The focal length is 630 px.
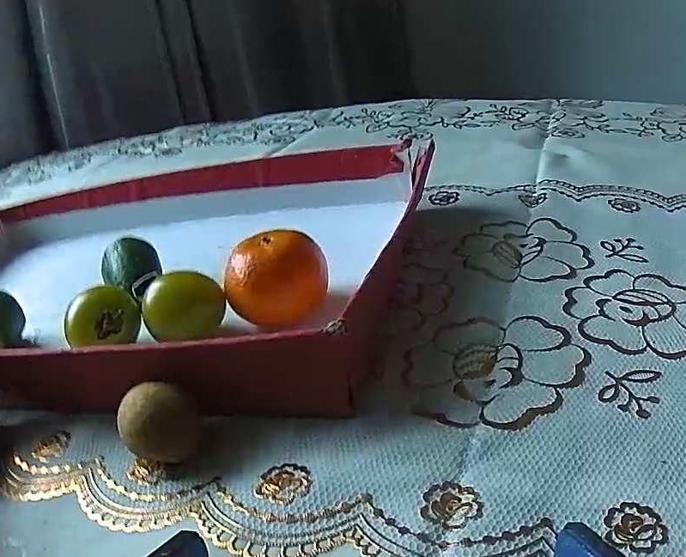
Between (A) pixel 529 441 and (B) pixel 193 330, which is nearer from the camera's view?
(A) pixel 529 441

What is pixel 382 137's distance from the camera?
1.659ft

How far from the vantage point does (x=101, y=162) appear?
613 millimetres

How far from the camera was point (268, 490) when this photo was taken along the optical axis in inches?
7.39

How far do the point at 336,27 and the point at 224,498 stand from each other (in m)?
1.170

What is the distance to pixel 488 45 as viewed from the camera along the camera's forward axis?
3.809 feet

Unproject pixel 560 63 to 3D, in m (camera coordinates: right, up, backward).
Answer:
(0.382, 0.403, -1.077)

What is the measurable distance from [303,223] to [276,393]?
166 millimetres

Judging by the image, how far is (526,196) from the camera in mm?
356

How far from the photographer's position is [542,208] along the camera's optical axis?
33.9 centimetres

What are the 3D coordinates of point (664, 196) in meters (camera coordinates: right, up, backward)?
(0.184, 0.054, -0.339)

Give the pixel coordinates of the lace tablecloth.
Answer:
(645,347)

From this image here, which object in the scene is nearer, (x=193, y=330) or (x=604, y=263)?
(x=193, y=330)

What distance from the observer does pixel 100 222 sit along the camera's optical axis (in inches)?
16.39

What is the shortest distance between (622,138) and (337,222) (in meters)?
0.232

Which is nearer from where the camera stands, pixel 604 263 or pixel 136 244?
pixel 604 263

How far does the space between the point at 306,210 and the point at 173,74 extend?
69.2 cm

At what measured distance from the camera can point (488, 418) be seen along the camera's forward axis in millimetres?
199
